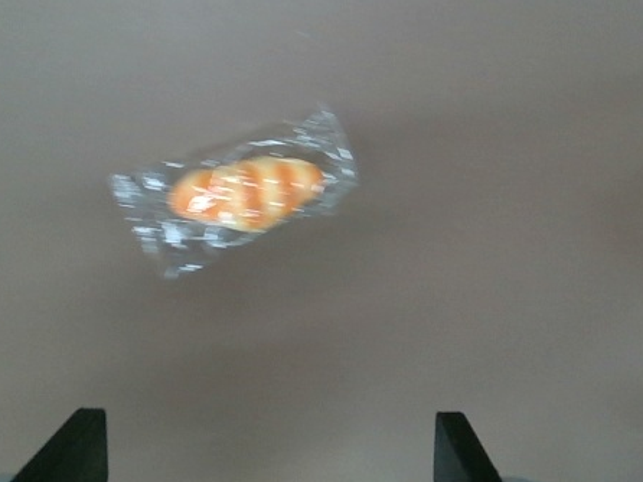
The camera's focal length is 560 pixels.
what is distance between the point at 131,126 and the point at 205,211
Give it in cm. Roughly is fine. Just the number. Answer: 10
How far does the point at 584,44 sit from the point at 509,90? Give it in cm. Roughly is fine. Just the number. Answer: 8
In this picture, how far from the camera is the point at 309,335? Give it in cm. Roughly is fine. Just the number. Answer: 57
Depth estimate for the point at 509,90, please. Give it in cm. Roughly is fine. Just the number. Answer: 51
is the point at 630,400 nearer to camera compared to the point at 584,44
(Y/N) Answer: N
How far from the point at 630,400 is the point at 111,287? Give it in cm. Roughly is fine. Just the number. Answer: 58
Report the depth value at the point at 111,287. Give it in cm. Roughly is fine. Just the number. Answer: 53
